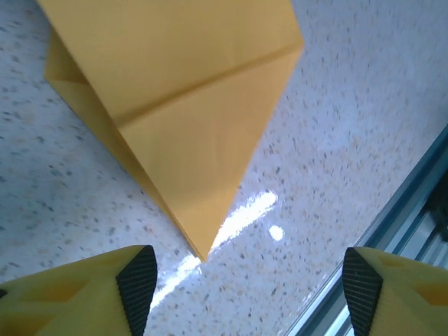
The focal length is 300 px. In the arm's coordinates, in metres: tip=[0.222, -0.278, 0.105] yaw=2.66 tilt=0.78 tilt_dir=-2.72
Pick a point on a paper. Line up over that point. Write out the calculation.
Paper: at (184, 54)
Spot straight below the gripper: (164, 224)
Gap right in the image: about -0.007 m (measured in the arm's xy plane; from this camera angle, the point appears right of the landing spot)
Gap up in the image: about 0.083 m
Image right, in the arm's axes = (cos(yaw), sin(yaw)) = (cos(2.66), sin(2.66)) = (-0.886, 0.463)
Image up, in the arm's axes = (-sin(yaw), cos(yaw)) = (-0.463, -0.886)
Move = gap right * image right + gap up * image up = -0.007 * (-0.886, 0.463) + 0.083 * (-0.463, -0.886) = (-0.032, -0.077) m
Target = tip + move = (0.222, -0.278) + (-0.032, -0.077) = (0.190, -0.355) m
Distance to move = sqrt((-0.032)^2 + (-0.077)^2) = 0.083 m
Already lined up (within 0.02 m)? 0.083 >= 0.02, so no
